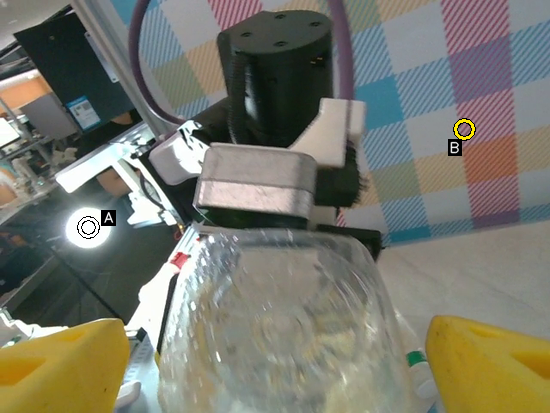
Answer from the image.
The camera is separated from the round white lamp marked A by 116.2 centimeters.
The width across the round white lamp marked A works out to 14.7 centimeters.
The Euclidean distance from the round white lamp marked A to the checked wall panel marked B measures 114.7 centimeters.
